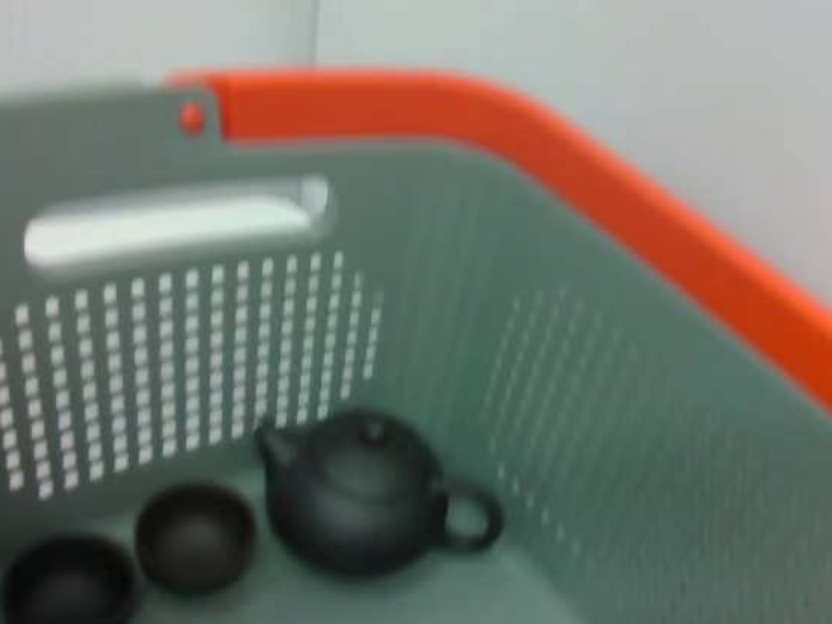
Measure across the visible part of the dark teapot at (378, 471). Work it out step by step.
Actual span ≈ 7.4 cm
Endpoints: (372, 411), (389, 570)
Span in the image = √((389 − 372)² + (570 − 411)²) = 160 px
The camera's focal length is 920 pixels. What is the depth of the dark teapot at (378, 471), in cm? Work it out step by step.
Distance = focal length × actual span / span in the image = 920 × 7.4 / 160 = 42.5 cm
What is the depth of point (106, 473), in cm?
39.9
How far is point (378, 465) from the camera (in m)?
0.422
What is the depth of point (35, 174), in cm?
29.4
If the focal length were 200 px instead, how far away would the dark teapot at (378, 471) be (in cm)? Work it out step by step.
Distance = focal length × actual span / span in the image = 200 × 7.4 / 160 = 9.2 cm
